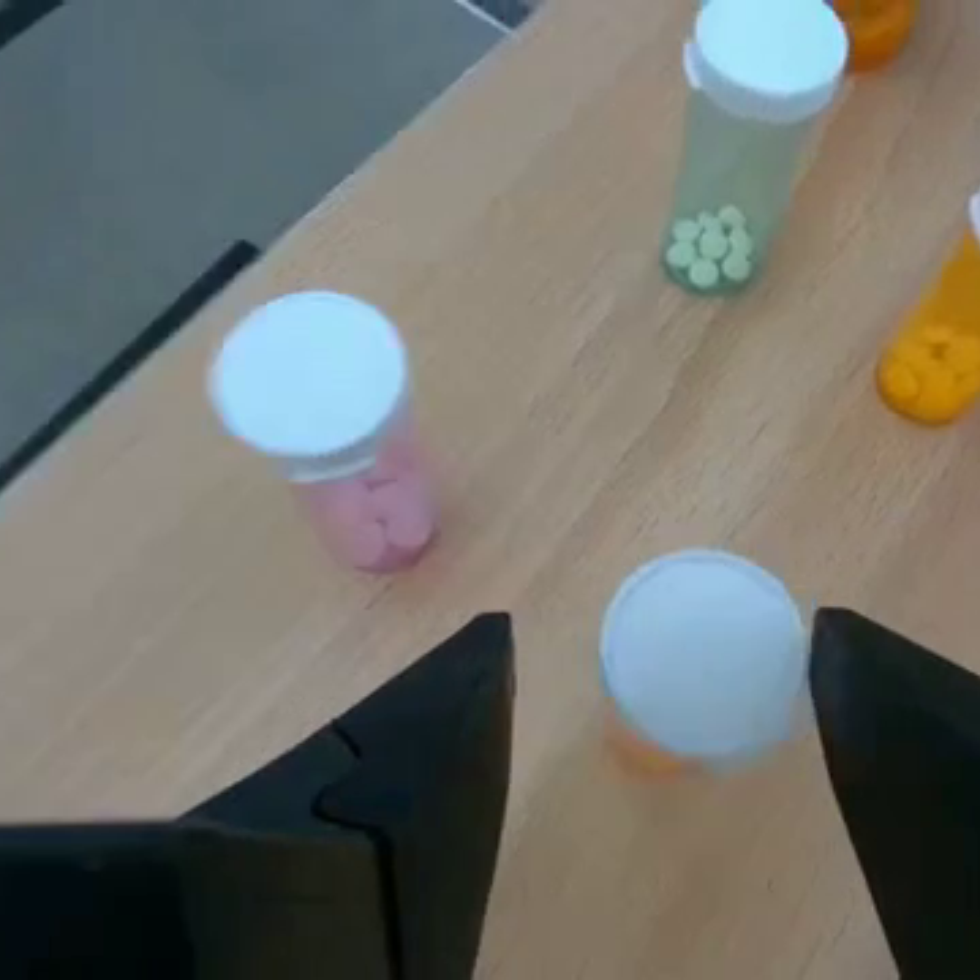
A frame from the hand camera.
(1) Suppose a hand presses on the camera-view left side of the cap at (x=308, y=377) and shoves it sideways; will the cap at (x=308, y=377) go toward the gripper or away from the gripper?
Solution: toward the gripper
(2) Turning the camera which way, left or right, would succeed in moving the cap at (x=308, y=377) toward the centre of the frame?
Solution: left
